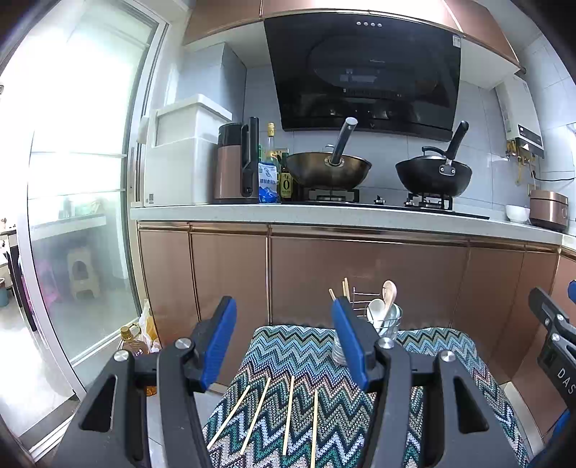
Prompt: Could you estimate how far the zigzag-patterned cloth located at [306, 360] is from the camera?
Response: The camera is 45.6 centimetres from the zigzag-patterned cloth located at [306, 360].

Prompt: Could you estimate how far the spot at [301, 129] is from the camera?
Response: The camera is 100.8 centimetres from the spot at [301, 129].

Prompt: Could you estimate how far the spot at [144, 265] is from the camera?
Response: The camera is 71.9 centimetres from the spot at [144, 265].

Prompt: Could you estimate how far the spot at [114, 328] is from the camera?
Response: The camera is 78.1 centimetres from the spot at [114, 328].

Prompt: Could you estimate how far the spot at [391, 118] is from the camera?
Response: The camera is 85.7 centimetres from the spot at [391, 118].

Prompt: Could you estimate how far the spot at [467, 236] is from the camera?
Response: The camera is 44.8 centimetres from the spot at [467, 236].

